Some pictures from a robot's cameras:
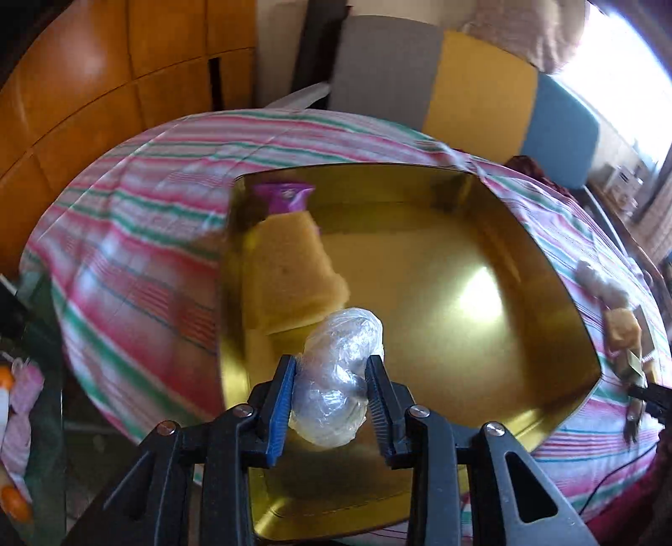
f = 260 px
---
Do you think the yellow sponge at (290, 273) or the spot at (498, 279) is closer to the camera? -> yellow sponge at (290, 273)
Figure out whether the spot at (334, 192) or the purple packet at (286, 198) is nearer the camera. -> purple packet at (286, 198)
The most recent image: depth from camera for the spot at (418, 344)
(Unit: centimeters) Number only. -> 18.9
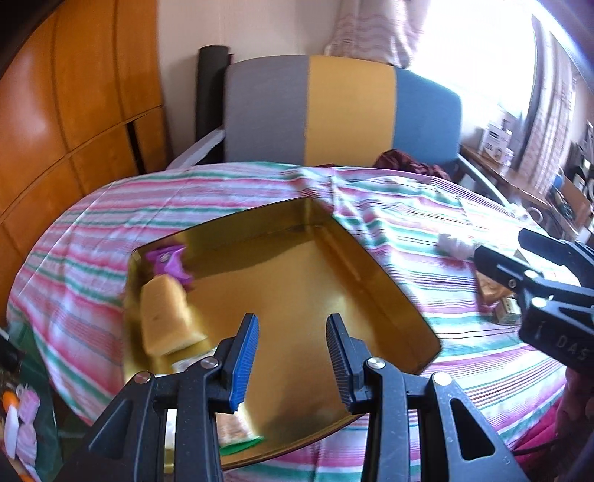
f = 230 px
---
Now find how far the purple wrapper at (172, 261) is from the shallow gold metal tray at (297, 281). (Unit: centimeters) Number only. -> 16.4
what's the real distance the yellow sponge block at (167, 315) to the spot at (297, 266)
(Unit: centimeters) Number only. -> 17.5
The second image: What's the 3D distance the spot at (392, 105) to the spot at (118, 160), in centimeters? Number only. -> 127.1
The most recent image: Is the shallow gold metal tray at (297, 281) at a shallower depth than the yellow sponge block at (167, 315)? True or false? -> False
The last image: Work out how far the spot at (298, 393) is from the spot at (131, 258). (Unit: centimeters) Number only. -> 26.0
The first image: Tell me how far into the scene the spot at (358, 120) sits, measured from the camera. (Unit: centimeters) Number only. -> 41.0
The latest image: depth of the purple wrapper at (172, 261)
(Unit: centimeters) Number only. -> 26.7
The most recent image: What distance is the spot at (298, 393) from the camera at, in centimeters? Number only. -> 19.2
